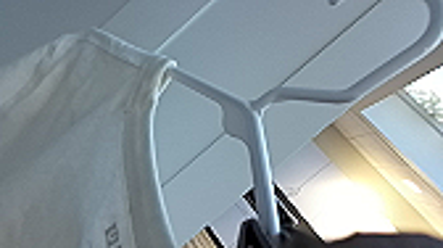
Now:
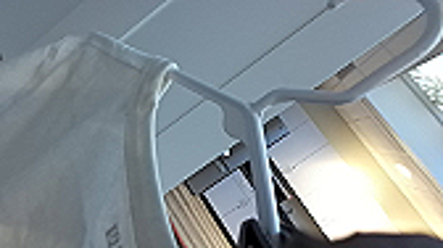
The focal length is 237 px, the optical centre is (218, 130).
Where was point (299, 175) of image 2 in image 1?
[304, 198]
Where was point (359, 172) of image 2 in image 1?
[366, 190]
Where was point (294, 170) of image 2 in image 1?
[299, 193]
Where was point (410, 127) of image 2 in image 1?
[411, 142]
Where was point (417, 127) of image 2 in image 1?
[419, 141]
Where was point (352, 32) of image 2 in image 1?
[310, 108]
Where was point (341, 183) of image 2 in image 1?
[348, 202]
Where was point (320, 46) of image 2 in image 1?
[279, 124]
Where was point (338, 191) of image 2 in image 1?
[347, 211]
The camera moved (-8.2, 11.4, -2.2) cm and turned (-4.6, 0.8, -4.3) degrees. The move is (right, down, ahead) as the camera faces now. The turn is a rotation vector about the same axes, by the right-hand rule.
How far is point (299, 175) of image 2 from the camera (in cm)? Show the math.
Match in image 1: (304, 198)
Lens distortion: small
Corrected for the turn = (304, 198) rotated by (4.6, -0.8, 4.3) degrees = (294, 183)
Parallax in y = 183 − 175 = 8 px, too small to triangulate
Estimated depth ≈ 367.7 cm
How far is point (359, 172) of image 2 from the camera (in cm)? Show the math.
Match in image 1: (366, 190)
Lens distortion: small
Corrected for the turn = (366, 190) rotated by (4.6, -0.8, 4.3) degrees = (355, 180)
Parallax in y = 180 − 172 = 8 px, too small to triangulate
Estimated depth ≈ 360.0 cm
